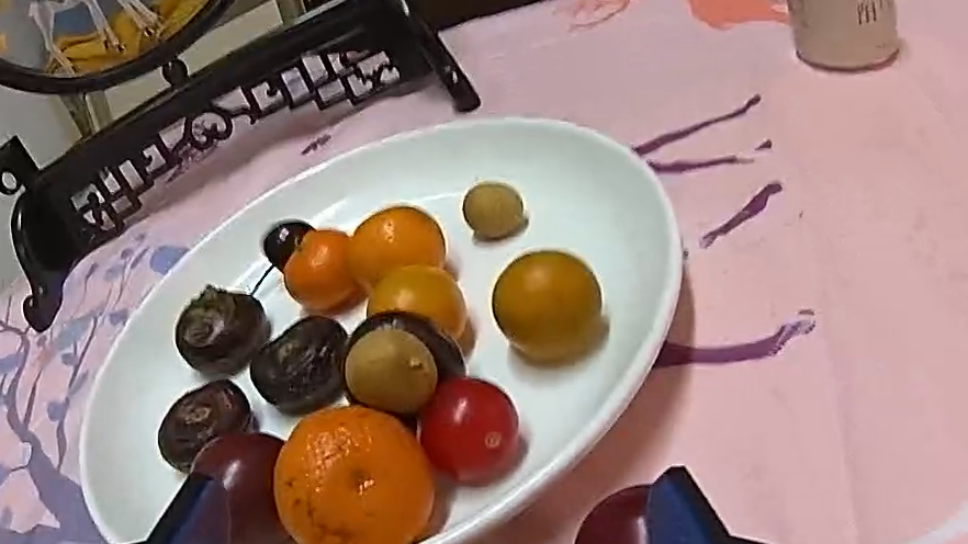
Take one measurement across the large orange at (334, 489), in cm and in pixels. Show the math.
Actual span ≈ 4.3 cm
Edges: (277, 507), (429, 461)
Apparent span = √((429 - 277)² + (507 - 461)²) = 159 px
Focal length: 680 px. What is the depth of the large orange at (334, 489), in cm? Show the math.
Depth = focal length × actual span / apparent span = 680 × 4.3 / 159 = 18.4 cm
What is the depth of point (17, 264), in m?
1.265
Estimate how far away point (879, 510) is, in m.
0.142
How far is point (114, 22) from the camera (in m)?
0.428
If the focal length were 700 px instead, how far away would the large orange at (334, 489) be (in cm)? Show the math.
Depth = focal length × actual span / apparent span = 700 × 4.3 / 159 = 18.9 cm
